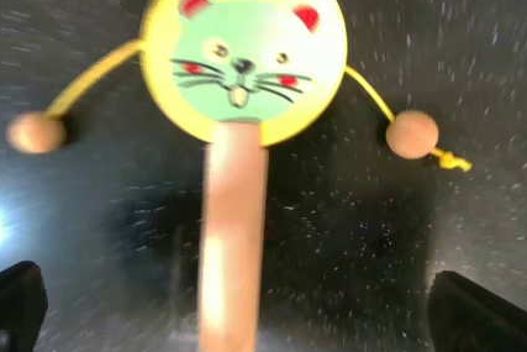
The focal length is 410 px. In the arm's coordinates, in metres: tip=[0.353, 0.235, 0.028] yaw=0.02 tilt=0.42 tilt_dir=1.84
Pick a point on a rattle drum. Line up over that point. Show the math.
Rattle drum: pixel (244, 41)
Where the gripper would land: (237, 273)
Gap right in the picture ≈ 0.001 m
Gap up in the picture ≈ 0.056 m
Picture right, in the arm's axes = (cos(yaw), sin(yaw)) = (cos(0.02), sin(0.02)) = (1.000, 0.020)
Picture up, in the arm's axes = (-sin(yaw), cos(yaw)) = (-0.020, 1.000)
Move = gap right × picture right + gap up × picture up = 0.001 × (1.000, 0.020) + 0.056 × (-0.020, 1.000) = (0.000, 0.056) m
Goal = tip + move = (0.353, 0.235) + (0.000, 0.056) = (0.353, 0.291) m
Distance to move = √(0.000² + 0.056²) = 0.056 m
Lined up to begin with (within 0.02 m)? 0.056 ≥ 0.02, so no
